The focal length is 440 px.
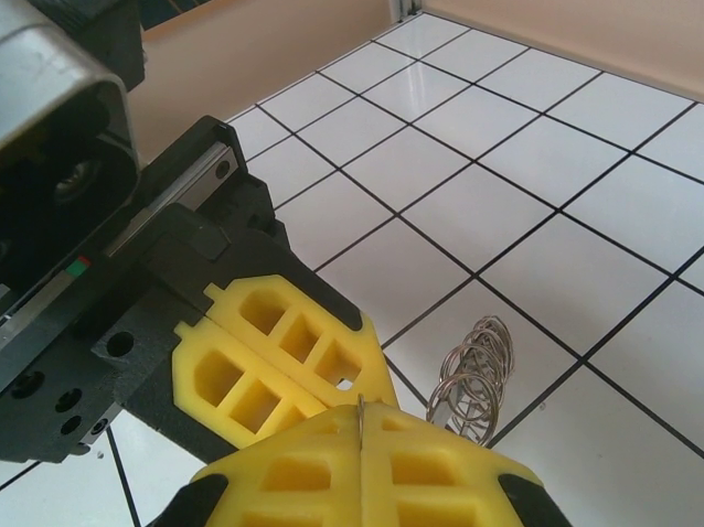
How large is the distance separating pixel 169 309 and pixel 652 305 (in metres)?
0.327

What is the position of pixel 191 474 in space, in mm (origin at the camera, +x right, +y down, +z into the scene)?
(-111, 146, 298)

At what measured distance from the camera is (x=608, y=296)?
0.317m

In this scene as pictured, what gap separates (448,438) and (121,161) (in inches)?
3.43

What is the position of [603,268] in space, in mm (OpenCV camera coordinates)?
(193, 4, 332)

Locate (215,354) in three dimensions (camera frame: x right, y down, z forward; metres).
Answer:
(-0.032, 0.022, 0.103)

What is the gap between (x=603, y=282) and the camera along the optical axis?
32.5 centimetres

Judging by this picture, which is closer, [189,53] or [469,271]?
[469,271]

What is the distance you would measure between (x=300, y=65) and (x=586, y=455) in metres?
0.595

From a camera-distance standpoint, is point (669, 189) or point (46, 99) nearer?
point (46, 99)

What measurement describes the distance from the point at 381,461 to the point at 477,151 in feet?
1.384

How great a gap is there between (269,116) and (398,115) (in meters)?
0.173

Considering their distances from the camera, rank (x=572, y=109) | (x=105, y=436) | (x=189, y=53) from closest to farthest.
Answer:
1. (x=105, y=436)
2. (x=572, y=109)
3. (x=189, y=53)

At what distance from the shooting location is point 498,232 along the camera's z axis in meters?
0.375

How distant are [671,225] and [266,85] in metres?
0.520

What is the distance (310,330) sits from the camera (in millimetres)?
115

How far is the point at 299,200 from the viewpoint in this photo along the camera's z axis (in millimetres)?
453

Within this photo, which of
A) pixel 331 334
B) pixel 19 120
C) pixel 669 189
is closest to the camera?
pixel 19 120

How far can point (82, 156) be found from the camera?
3.17 inches

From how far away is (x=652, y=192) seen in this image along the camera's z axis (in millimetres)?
367

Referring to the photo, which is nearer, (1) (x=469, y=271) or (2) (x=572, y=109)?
(1) (x=469, y=271)

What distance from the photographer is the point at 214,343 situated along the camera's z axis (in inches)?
4.05

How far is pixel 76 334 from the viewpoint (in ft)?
0.333
